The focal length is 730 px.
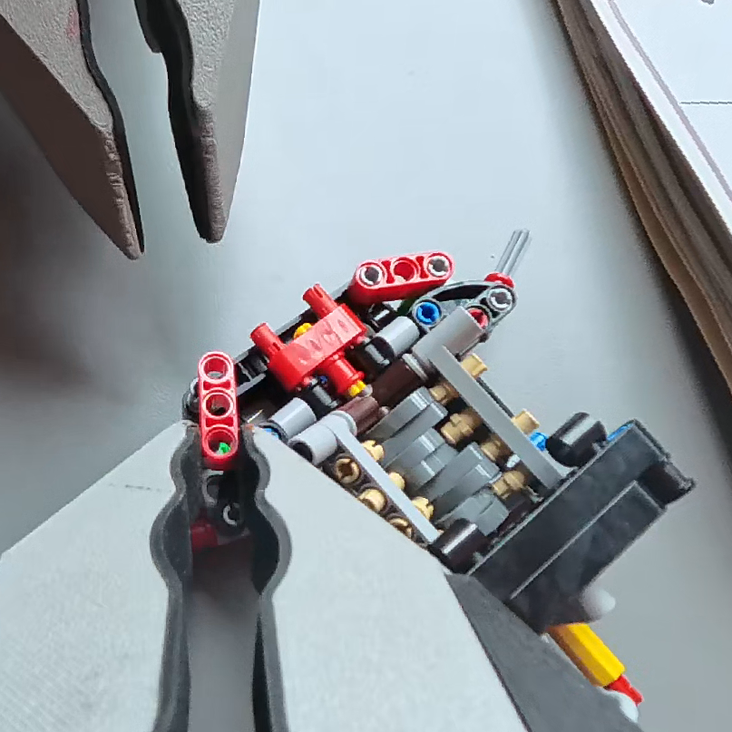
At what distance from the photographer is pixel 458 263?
8.46 inches

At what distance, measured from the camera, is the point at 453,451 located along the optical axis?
0.535ft

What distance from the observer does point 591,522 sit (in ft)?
0.46

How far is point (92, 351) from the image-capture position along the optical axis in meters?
0.18

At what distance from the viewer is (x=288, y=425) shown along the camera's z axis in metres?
0.16
